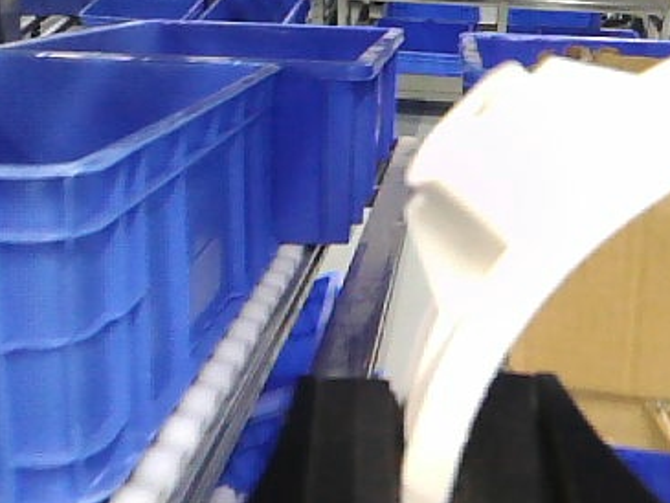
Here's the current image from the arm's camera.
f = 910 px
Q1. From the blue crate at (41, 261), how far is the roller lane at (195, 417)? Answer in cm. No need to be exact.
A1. 20

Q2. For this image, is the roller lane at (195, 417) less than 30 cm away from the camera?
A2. No.

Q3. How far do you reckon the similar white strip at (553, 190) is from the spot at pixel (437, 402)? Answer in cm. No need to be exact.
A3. 3

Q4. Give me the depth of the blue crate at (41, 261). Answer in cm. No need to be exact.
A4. 41

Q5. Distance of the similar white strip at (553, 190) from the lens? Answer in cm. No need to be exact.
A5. 11

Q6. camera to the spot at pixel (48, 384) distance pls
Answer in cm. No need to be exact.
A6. 44

